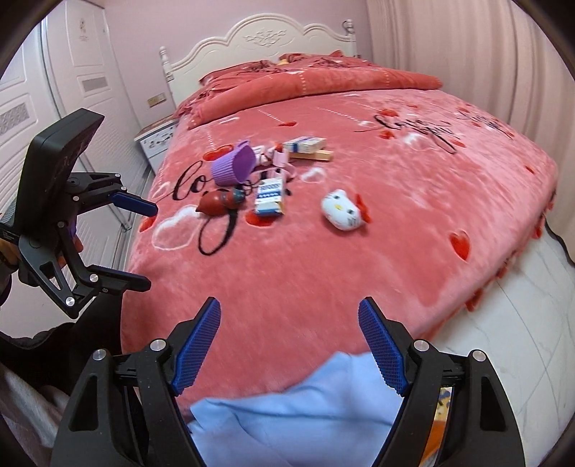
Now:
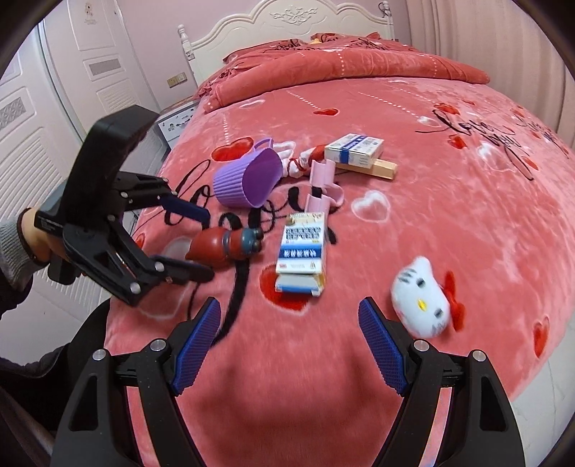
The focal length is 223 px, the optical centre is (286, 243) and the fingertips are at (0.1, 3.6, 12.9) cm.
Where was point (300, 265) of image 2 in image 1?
[269, 199]
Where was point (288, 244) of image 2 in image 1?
[261, 192]
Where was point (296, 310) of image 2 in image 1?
[268, 226]
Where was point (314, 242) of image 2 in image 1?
[277, 189]
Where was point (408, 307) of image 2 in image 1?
[329, 209]
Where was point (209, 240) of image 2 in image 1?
[212, 197]
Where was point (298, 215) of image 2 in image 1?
[267, 180]
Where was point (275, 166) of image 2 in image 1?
[251, 158]
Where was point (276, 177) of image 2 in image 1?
[252, 165]
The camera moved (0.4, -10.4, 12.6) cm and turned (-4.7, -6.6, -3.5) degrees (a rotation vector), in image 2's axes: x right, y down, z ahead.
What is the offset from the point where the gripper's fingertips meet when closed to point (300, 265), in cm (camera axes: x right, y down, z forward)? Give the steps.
In image 1: (269, 199)
Lens distortion: small
With the camera's turn undone = (269, 199) rotated by (4.7, 6.6, 3.5) degrees = (298, 180)
Parallax in y = 180 - 265 = -85 px
Pixels from centre = 180 - 243 = -63 px
Depth = (focal length · move down - pixels from centre · move ahead) / parallax = (223 · (-10.4) - (-63) · 12.6) / (-85) = (-2319.2 - (-793.8)) / (-85) = -1525.4 / (-85) = 17.9 cm
Right of the camera = (x - centre x) · depth / focal length = (300 - 286) · 17.9 / 223 = 1.1 cm
Down from the camera = (y - centre y) · depth / focal length = (265 - 243) · 17.9 / 223 = 1.8 cm
Offset = (right, down, depth) - fingertips = (1.1, 1.8, 17.9) - (0.1, 3.6, 12.9) = (1.0, -1.8, 5.0) cm
Would closing now pinch that exact spot? no
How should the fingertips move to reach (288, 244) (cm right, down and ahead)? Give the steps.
In image 1: (261, 192)
Lens distortion: small
With the camera's turn undone = (261, 192) rotated by (4.7, 6.6, 3.5) degrees = (290, 172)
Parallax in y = 172 - 244 = -72 px
Pixels from centre = 172 - 243 = -71 px
Depth = (focal length · move down - pixels from centre · move ahead) / parallax = (223 · (-10.4) - (-71) · 12.6) / (-72) = (-2319.2 - (-894.6)) / (-72) = -1424.6 / (-72) = 19.8 cm
Right of the camera = (x - centre x) · depth / focal length = (288 - 286) · 19.8 / 223 = 0.2 cm
Down from the camera = (y - centre y) · depth / focal length = (244 - 243) · 19.8 / 223 = 0.1 cm
Offset = (right, down, depth) - fingertips = (0.2, 0.1, 19.8) - (0.1, 3.6, 12.9) = (0.1, -3.5, 6.9) cm
Would closing now pinch that exact spot? no
